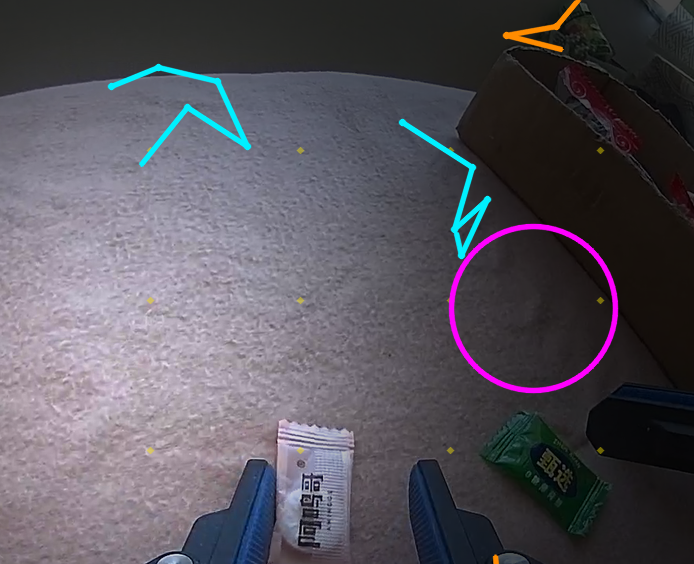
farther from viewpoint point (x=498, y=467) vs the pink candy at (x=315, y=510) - point (x=498, y=467)
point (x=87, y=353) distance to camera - 12 cm
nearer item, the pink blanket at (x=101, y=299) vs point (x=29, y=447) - point (x=29, y=447)
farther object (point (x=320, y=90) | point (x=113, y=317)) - point (x=320, y=90)
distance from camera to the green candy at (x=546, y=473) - 14 cm
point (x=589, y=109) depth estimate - 21 cm
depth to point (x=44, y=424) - 11 cm
